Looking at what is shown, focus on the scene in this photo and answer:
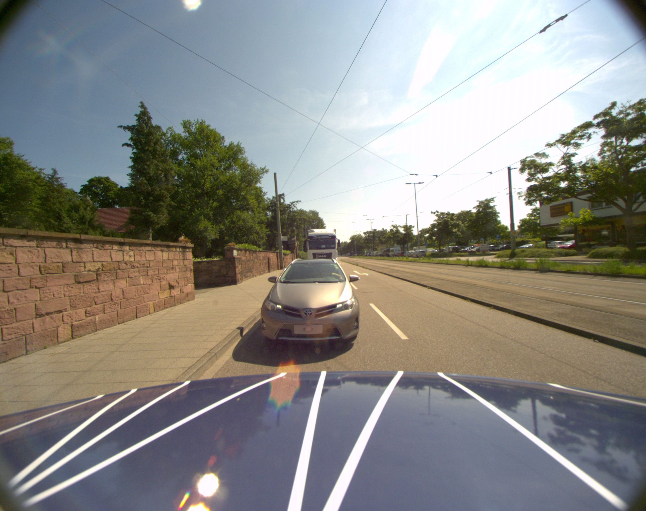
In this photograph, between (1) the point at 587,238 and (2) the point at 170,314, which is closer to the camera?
(2) the point at 170,314

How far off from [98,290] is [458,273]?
16.3 metres

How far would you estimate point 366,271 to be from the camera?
2096 cm

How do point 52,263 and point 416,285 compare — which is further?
point 416,285

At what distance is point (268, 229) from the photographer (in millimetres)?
35519

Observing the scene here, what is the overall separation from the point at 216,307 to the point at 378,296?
573 cm

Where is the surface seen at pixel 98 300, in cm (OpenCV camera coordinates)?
(-470, 88, 472)

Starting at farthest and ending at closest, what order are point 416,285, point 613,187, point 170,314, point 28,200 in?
1. point 28,200
2. point 613,187
3. point 416,285
4. point 170,314

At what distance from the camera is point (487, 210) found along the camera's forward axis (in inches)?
1566

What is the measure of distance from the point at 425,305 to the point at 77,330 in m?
8.31

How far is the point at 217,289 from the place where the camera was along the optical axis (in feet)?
39.0

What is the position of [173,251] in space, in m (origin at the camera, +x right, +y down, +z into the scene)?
(-4.76, -0.21, 7.15)

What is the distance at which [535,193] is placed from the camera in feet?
61.0

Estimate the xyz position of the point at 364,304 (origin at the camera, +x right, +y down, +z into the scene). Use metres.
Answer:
(1.36, 1.54, 7.56)

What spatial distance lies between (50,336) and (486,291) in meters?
11.5

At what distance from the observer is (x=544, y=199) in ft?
68.1

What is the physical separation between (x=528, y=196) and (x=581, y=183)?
11.7ft

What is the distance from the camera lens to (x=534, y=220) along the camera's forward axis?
2003 inches

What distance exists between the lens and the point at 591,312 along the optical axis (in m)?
5.31

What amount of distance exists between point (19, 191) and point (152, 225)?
79.9ft

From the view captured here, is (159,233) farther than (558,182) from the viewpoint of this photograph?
Yes

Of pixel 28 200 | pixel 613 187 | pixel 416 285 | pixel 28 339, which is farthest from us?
pixel 28 200

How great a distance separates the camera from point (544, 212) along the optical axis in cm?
2934
